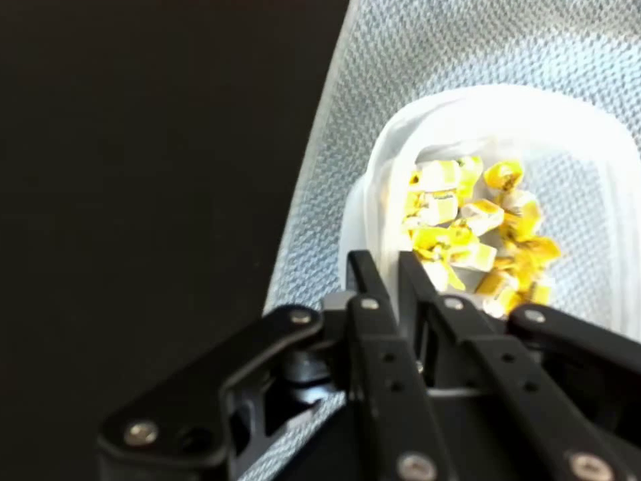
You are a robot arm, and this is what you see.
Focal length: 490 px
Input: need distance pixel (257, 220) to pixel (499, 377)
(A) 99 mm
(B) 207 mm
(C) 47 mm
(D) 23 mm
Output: B
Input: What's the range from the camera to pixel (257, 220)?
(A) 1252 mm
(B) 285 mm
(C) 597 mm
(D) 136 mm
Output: B
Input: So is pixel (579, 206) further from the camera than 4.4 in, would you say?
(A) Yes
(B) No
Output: A
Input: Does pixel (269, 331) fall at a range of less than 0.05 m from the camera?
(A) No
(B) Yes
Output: A
